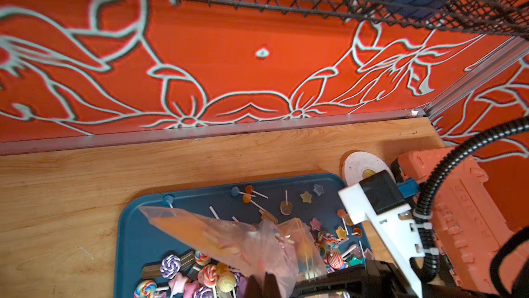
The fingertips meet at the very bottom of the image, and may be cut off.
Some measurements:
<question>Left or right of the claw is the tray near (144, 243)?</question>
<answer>Left</answer>
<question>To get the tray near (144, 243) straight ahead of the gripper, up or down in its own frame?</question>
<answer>Down</answer>
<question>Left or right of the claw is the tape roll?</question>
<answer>Right</answer>
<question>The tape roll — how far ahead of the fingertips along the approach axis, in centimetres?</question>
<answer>~31.8 cm</answer>
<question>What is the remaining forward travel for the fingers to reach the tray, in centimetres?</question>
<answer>~14.1 cm</answer>
